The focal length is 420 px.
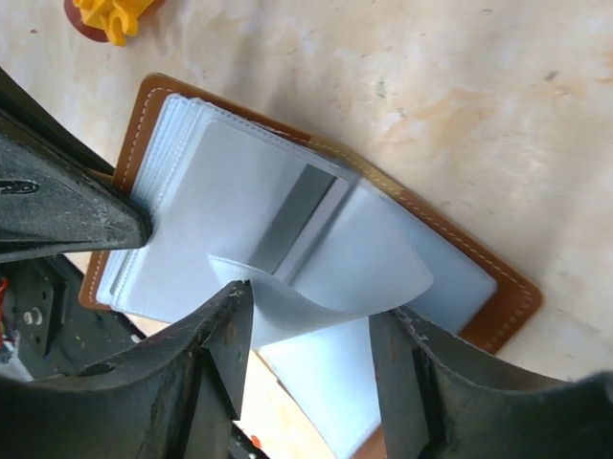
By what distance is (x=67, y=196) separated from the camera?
0.132 meters

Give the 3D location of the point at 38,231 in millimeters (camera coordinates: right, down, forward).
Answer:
(-88, 1, 137)

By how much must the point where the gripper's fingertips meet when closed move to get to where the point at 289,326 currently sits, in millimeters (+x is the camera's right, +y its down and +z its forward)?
(-6, 14, 2)

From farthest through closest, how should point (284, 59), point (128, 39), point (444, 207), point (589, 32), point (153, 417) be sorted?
point (128, 39), point (284, 59), point (444, 207), point (589, 32), point (153, 417)

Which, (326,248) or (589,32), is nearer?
(589,32)

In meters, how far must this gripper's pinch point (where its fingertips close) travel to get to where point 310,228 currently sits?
0.022

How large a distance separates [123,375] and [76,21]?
21.1 cm

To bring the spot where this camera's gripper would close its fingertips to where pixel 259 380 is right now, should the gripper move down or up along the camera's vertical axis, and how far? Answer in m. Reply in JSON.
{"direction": "down", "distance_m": 0.052}

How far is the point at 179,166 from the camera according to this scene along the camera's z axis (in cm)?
13.6

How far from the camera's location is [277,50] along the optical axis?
172mm

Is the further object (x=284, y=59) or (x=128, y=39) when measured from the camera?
(x=128, y=39)

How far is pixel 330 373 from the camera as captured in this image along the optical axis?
0.514 feet

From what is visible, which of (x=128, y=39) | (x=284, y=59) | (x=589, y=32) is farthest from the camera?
(x=128, y=39)

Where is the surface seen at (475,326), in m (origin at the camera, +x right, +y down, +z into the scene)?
(0.056, 0.032, 0.135)

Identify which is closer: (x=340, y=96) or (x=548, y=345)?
(x=548, y=345)

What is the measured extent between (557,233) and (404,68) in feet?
0.243

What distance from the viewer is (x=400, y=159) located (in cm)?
14.8

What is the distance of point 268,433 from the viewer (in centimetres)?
20.2

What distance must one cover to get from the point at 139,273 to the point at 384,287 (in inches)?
3.52

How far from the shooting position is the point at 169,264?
15.3 cm

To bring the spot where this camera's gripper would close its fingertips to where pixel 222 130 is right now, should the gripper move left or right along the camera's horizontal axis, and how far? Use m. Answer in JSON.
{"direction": "left", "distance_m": 0.027}

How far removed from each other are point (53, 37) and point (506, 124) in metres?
0.281

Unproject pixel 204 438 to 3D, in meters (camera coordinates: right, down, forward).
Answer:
(-0.023, 0.048, 0.094)

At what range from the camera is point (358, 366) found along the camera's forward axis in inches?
5.94

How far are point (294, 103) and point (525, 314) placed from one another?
0.116 m

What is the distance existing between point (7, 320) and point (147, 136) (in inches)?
12.11

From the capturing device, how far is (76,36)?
0.834 feet
